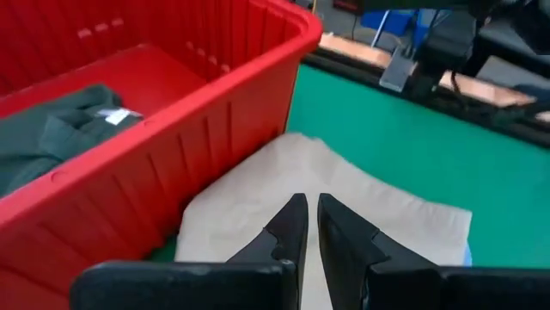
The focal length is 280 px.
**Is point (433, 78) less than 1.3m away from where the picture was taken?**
yep

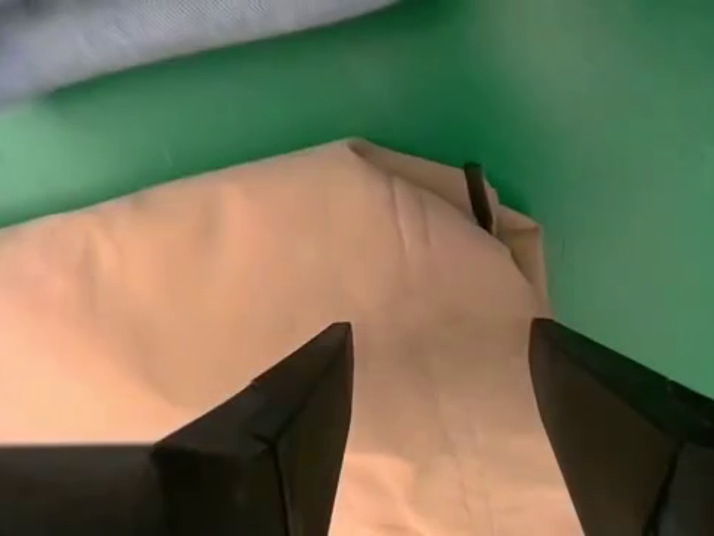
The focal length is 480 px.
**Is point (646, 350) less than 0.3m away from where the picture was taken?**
yep

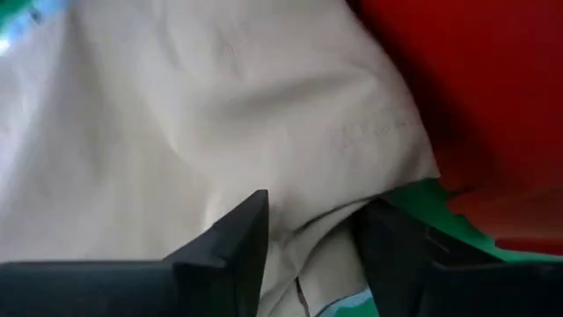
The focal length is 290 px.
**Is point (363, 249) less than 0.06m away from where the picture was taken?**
nope

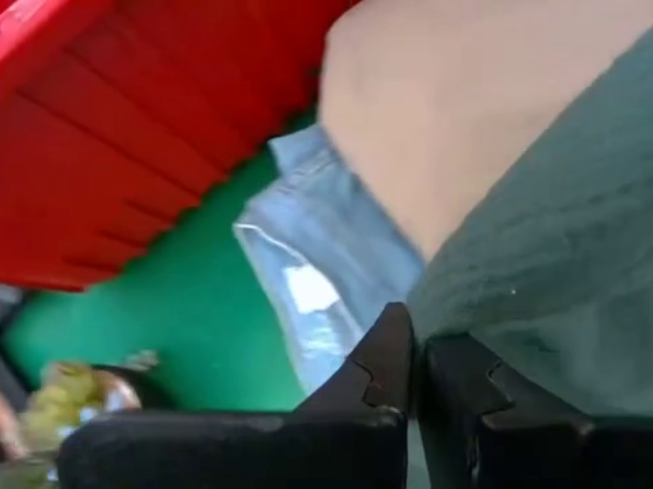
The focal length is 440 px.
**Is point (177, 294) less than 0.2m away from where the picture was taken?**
nope

